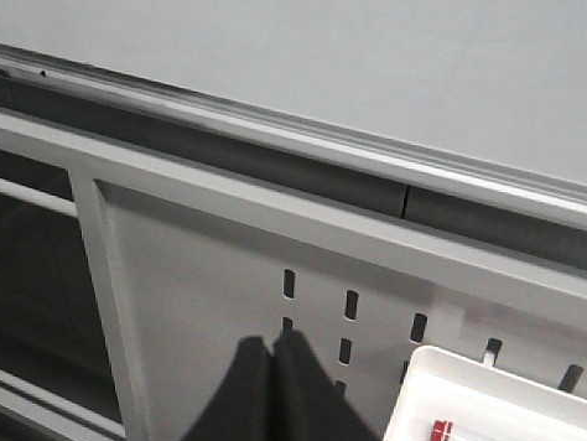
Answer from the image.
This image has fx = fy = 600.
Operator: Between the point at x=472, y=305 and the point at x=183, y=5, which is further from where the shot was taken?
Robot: The point at x=472, y=305.
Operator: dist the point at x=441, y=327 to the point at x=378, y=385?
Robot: Straight line: 2.9 inches.
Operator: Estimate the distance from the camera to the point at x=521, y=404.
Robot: Close to 13.4 inches.
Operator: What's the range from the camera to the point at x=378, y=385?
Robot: Around 15.5 inches.
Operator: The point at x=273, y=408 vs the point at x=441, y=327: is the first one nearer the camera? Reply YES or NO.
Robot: YES.
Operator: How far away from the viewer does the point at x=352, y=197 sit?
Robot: The point at x=352, y=197 sits about 12.4 inches away.
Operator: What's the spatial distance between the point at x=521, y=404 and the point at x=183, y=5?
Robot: 10.8 inches or so.
